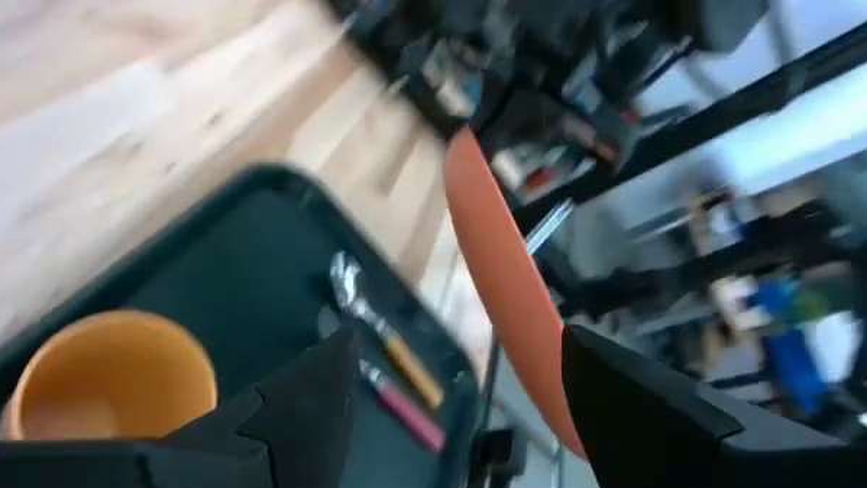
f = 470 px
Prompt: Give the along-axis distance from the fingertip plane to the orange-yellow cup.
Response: 13.0 cm

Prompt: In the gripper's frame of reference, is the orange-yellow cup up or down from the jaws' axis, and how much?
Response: 9.8 cm down

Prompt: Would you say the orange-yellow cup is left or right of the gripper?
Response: left

